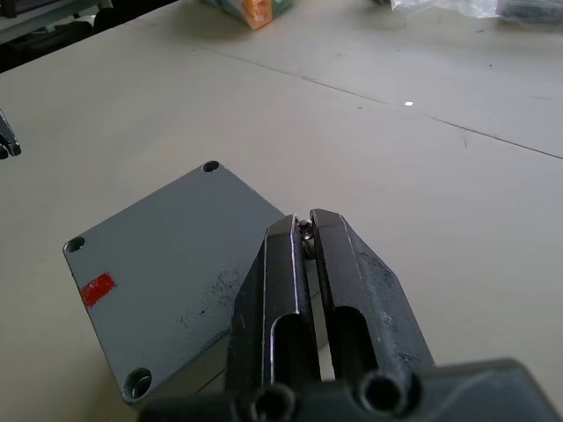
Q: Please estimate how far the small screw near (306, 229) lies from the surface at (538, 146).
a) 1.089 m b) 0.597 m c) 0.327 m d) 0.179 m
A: d
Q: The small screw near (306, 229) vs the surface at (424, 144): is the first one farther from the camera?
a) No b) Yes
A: a
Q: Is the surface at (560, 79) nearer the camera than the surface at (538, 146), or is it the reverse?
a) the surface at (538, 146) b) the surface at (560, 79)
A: a
